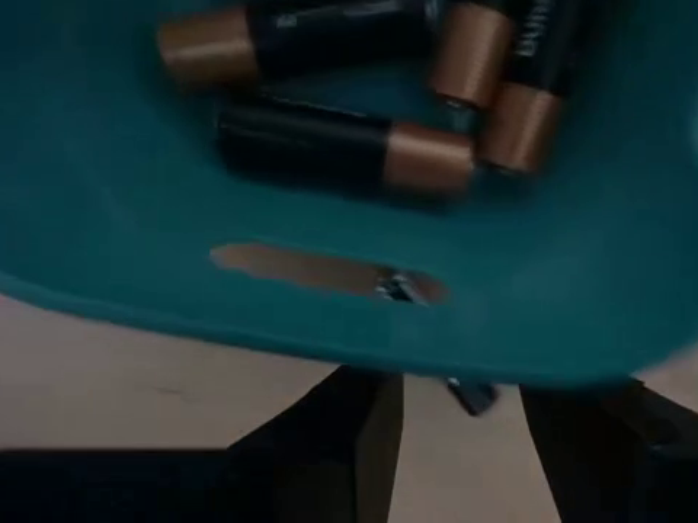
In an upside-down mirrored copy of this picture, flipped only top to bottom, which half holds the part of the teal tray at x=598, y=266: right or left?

right

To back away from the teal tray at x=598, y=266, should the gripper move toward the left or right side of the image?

left

